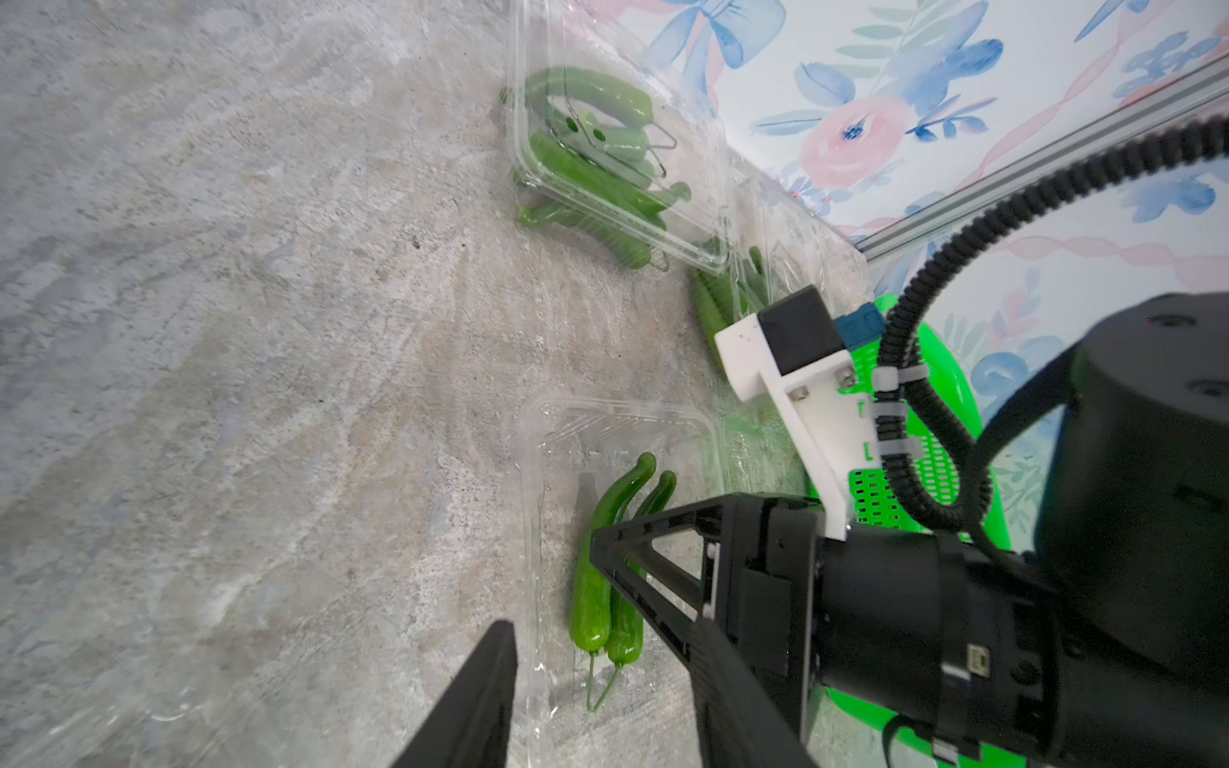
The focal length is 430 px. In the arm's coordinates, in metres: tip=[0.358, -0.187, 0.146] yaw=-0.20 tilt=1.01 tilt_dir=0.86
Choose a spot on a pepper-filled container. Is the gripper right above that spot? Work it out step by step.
Pepper-filled container: pixel (621, 153)
Where the gripper would land: (427, 599)
Gap right in the picture: about 0.076 m
Gap up in the picture: about 0.253 m
Picture right, in the arm's axes = (cos(yaw), sin(yaw)) = (cos(-0.20), sin(-0.20)) = (0.980, -0.199)
Picture up, in the arm's axes = (-sin(yaw), cos(yaw)) = (0.199, 0.980)
Move = gap right * picture right + gap up * picture up = 0.076 * (0.980, -0.199) + 0.253 * (0.199, 0.980) = (0.125, 0.233) m
Target = tip + move = (0.358, -0.187) + (0.125, 0.233) = (0.483, 0.046) m
Length of the move = sqrt(0.125^2 + 0.233^2) = 0.264 m
Lined up (within 0.02 m)? 0.264 >= 0.02, so no
